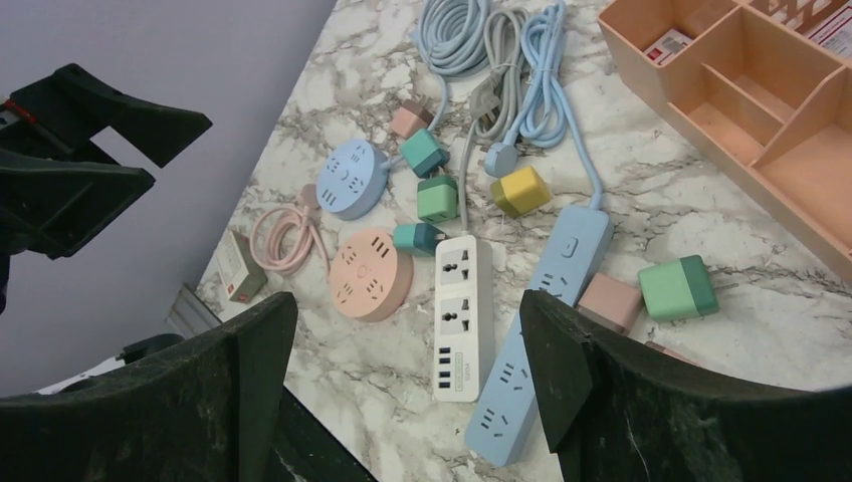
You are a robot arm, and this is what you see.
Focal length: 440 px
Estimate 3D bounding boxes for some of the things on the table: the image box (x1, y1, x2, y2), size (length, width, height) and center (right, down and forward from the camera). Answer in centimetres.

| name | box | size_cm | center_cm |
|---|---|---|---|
| yellow cube | [490, 167, 551, 217] | [4.6, 2.6, 4.2] | [9.5, -4.5, 42.4] |
| white power strip | [433, 235, 495, 403] | [15.4, 5.3, 3.1] | [4.1, 7.5, 42.4] |
| teal plug adapter | [393, 223, 447, 257] | [4.6, 2.8, 4.2] | [-0.5, 0.3, 48.1] |
| green cube | [417, 175, 458, 224] | [4.5, 4.3, 2.7] | [1.6, -4.4, 49.4] |
| pink round power socket | [330, 228, 413, 322] | [10.5, 10.2, 3.0] | [-6.1, 4.4, 51.5] |
| green cube | [400, 129, 449, 179] | [4.2, 4.1, 3.9] | [0.3, -9.9, 51.8] |

